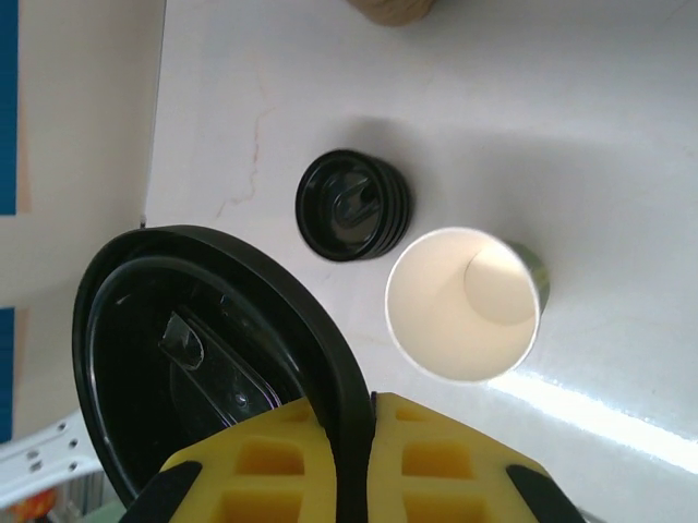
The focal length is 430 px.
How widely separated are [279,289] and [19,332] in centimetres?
67.0

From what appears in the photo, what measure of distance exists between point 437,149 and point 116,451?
0.306m

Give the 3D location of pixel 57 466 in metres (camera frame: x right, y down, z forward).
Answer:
(-0.236, 0.167, 0.346)

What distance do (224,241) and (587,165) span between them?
0.938 feet

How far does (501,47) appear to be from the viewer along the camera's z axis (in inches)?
12.40

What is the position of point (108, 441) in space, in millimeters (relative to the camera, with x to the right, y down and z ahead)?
(-64, 49, 114)

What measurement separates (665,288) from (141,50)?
681 mm

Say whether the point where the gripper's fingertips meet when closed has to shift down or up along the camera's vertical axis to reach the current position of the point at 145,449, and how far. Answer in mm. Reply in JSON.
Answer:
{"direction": "down", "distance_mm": 19}

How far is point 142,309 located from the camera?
4.19 inches

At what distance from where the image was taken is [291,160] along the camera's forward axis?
437mm

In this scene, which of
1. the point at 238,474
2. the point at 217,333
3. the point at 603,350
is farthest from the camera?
the point at 603,350

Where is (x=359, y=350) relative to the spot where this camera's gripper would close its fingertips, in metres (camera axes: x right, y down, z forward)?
(0.010, 0.051, 0.313)

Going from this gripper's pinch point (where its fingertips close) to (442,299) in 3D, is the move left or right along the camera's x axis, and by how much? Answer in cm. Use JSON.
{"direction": "right", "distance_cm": 6.8}

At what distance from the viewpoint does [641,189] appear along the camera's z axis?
0.273 meters

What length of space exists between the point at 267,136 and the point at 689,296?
38.5cm

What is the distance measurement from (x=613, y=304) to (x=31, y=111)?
65.0cm

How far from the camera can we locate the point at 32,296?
0.578m

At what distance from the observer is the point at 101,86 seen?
579 millimetres

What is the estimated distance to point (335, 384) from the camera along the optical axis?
0.075 meters

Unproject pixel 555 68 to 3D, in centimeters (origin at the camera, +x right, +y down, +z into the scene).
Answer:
(14.5, -13.5, 29.6)

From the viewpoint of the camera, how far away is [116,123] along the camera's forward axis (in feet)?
1.994

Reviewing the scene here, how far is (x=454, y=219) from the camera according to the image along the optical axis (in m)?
0.346

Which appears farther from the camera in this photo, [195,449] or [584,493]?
[584,493]

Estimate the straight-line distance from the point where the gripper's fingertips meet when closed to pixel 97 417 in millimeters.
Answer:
71

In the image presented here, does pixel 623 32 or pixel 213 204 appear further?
pixel 213 204

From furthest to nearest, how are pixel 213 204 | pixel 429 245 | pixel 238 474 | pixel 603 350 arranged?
pixel 213 204 > pixel 603 350 > pixel 429 245 > pixel 238 474

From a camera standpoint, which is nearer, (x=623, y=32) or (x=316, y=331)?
(x=316, y=331)
